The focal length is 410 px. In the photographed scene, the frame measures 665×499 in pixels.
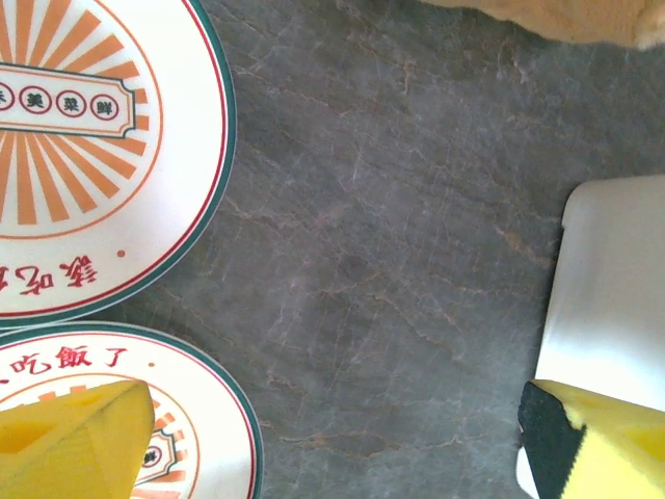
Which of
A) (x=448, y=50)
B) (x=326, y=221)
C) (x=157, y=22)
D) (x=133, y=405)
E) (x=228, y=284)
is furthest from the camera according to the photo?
(x=448, y=50)

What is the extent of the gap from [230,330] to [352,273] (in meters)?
0.082

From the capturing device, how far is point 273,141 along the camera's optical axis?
22.4cm

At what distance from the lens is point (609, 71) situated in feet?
1.152

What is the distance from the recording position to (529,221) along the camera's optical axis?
1.074ft

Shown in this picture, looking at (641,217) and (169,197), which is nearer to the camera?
(169,197)

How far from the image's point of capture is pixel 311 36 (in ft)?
0.743

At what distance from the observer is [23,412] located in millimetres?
75

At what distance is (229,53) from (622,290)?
0.305m

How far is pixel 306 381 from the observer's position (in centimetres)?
25.3

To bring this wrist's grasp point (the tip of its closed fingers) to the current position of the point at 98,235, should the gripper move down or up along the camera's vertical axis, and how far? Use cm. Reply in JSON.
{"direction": "up", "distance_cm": 4.2}

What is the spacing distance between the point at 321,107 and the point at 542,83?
0.639 ft

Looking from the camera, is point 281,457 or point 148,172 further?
point 281,457

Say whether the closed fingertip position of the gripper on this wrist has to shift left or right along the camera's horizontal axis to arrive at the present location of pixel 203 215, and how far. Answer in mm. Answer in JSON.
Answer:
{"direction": "left", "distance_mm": 61}

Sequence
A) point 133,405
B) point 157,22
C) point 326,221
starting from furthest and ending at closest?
point 326,221
point 157,22
point 133,405

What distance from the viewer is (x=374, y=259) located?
0.264 m

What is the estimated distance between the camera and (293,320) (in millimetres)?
244

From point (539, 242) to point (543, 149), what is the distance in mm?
76

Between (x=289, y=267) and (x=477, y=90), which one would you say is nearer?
(x=289, y=267)

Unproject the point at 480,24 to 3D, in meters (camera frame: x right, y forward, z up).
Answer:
(0.106, 0.280, 0.156)

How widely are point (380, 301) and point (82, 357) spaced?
171mm

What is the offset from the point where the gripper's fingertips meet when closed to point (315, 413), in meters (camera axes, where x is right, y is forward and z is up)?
(-0.009, 0.165, -0.069)

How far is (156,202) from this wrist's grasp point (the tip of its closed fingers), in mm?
141

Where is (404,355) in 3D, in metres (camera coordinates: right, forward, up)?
(0.054, 0.286, -0.073)

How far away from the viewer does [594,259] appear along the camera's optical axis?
0.313m

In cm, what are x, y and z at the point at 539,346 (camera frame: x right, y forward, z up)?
(18.5, 35.3, -8.4)

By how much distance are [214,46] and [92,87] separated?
5.7cm
